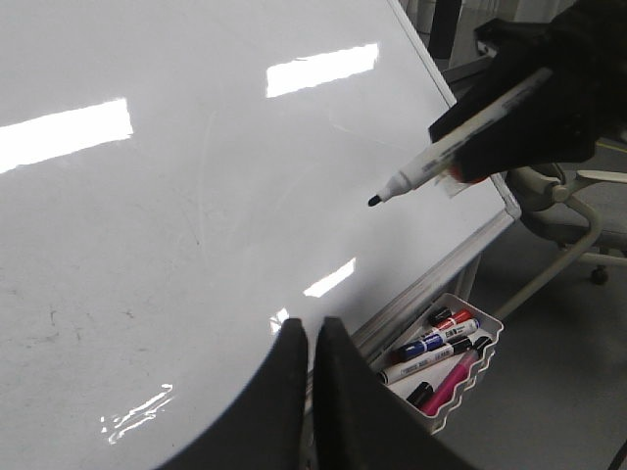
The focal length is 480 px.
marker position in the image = (x=451, y=147)
